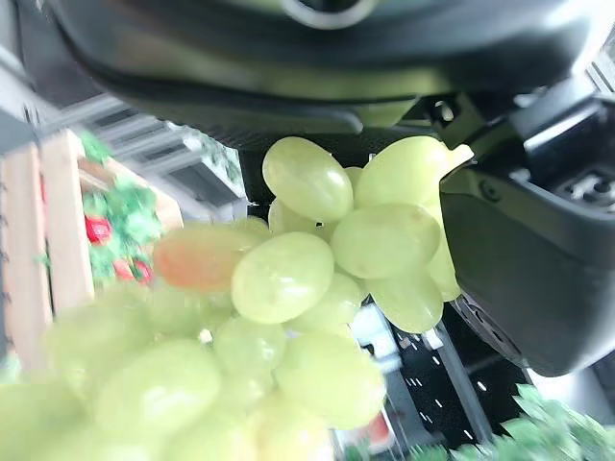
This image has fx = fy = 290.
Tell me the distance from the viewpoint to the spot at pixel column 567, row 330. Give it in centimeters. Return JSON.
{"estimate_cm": 6.8}
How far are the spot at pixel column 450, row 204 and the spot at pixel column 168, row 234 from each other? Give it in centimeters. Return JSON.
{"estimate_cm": 7.6}
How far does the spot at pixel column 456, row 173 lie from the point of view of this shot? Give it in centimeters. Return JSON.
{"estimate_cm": 6.6}
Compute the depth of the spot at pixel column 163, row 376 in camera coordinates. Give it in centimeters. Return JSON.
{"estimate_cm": 7.1}
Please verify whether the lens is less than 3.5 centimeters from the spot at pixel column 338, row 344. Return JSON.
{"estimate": false}
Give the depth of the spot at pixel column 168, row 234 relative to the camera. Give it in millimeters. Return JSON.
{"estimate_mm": 83}
